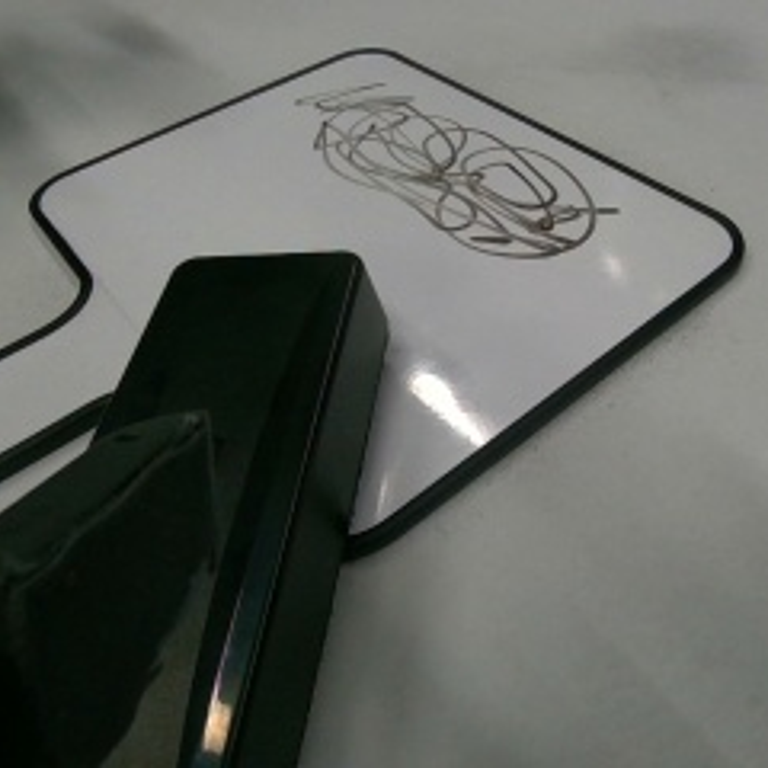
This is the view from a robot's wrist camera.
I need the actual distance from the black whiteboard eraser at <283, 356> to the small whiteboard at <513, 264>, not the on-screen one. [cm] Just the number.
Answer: 8.6
